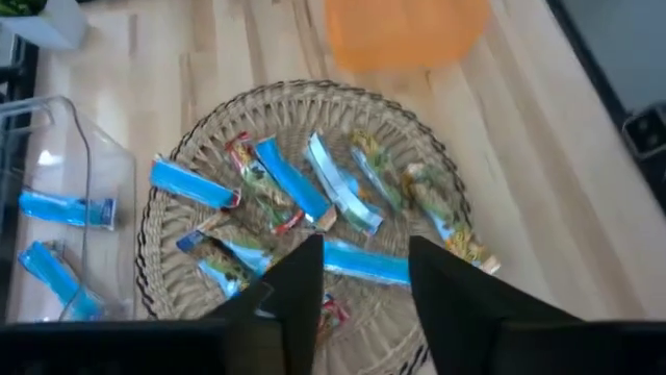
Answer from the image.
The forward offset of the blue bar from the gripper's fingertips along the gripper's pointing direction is 19.2 cm.
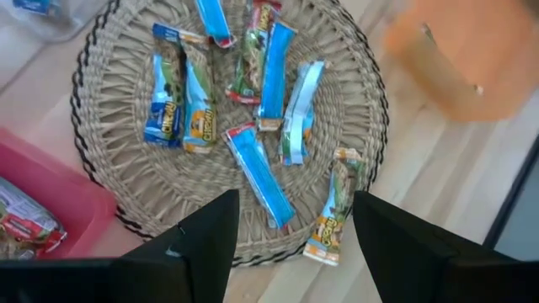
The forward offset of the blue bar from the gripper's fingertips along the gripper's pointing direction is 17.7 cm.
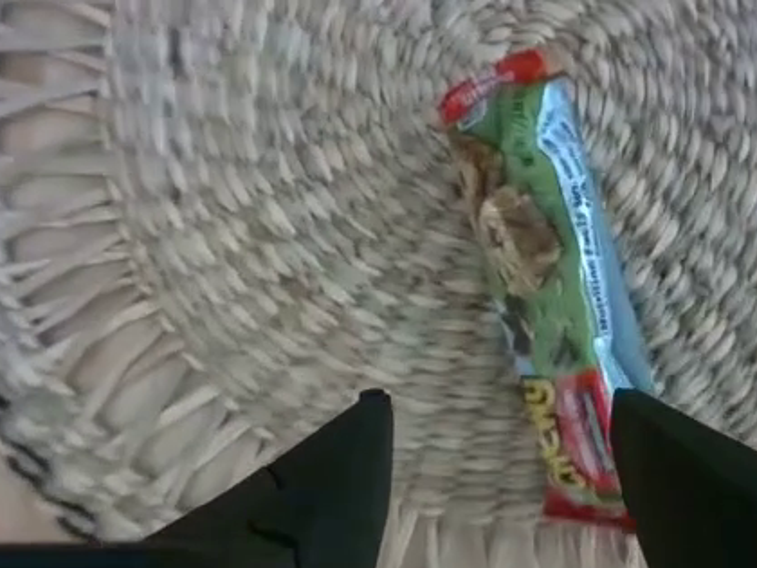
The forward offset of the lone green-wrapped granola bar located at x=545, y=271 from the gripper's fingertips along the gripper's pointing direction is 4.6 cm.
